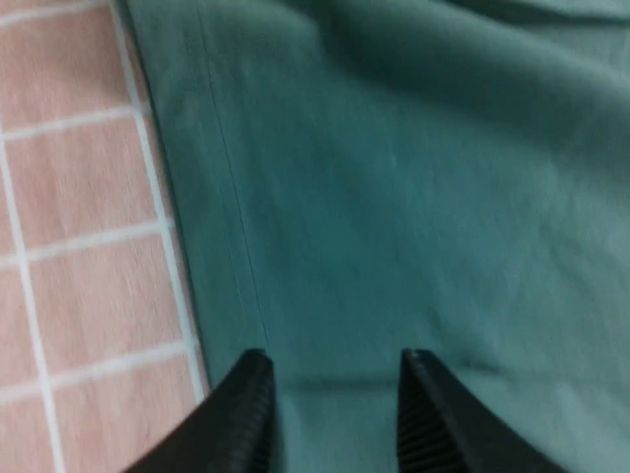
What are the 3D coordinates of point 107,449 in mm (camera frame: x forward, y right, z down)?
(196, -68, 70)

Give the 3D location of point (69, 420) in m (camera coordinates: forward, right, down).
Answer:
(0.197, -0.081, 0.061)

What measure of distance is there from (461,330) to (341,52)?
0.110 metres

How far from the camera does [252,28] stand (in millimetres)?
216

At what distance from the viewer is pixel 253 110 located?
0.703 feet

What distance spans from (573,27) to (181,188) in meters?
0.158

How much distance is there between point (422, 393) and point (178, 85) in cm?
15.8

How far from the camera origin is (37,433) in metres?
0.195

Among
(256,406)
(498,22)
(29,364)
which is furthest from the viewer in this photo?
(498,22)

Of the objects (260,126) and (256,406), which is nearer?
(256,406)

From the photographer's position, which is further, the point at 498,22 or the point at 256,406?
the point at 498,22

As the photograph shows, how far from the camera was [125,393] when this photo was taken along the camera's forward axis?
199mm

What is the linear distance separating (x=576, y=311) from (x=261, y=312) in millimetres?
114

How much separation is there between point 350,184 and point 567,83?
0.286 feet

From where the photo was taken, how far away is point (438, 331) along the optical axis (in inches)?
8.23

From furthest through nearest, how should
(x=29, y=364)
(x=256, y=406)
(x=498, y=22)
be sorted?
(x=498, y=22) → (x=29, y=364) → (x=256, y=406)

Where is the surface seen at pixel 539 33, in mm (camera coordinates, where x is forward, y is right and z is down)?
(225, 85, -77)

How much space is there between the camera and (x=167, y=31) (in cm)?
21.6

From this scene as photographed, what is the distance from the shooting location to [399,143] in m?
0.216

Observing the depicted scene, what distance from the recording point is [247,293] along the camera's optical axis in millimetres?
206

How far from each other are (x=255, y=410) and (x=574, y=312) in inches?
6.36

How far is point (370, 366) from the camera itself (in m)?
0.204

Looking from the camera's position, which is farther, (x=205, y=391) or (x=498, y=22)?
(x=498, y=22)
